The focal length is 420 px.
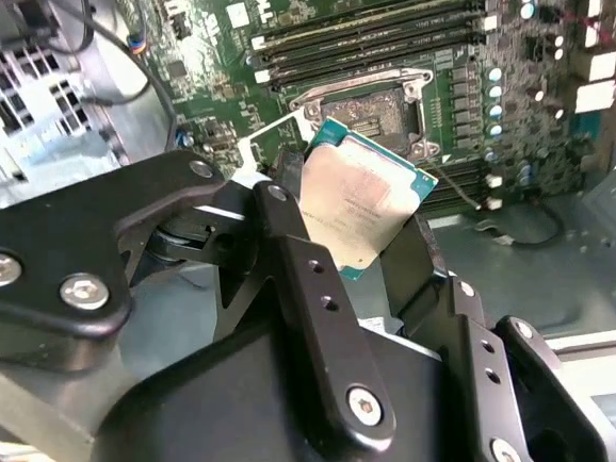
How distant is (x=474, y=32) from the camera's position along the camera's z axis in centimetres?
26.9

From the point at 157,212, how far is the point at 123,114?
0.932 feet

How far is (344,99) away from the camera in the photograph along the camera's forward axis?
300mm

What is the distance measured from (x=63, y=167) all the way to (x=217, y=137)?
0.110m

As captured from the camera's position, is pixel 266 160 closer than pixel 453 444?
No

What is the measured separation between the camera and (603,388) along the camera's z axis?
236 millimetres

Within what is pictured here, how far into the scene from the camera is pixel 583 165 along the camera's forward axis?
0.297 meters

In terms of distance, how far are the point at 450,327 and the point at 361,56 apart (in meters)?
0.233

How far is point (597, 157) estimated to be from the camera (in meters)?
0.293

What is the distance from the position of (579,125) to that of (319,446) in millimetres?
332

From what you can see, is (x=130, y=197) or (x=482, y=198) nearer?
(x=130, y=197)

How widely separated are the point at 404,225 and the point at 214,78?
20.8 centimetres

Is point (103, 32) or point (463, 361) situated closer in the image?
point (463, 361)

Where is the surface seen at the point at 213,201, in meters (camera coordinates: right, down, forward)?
(-0.023, -0.007, 0.103)

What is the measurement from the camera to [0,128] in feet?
0.804

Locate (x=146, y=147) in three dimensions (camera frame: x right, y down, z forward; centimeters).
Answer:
(-13.1, -6.8, 34.7)

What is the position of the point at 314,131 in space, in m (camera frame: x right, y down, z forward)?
(0.005, -0.073, 0.311)

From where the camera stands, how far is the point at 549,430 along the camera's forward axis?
0.297 feet

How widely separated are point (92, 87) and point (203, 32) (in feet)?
0.337

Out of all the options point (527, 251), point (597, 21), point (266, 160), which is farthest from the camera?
point (266, 160)

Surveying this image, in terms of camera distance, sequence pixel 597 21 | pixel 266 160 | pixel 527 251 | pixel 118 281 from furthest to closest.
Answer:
pixel 266 160
pixel 527 251
pixel 597 21
pixel 118 281

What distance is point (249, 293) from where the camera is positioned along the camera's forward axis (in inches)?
3.73

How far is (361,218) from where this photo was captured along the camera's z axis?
0.490 feet
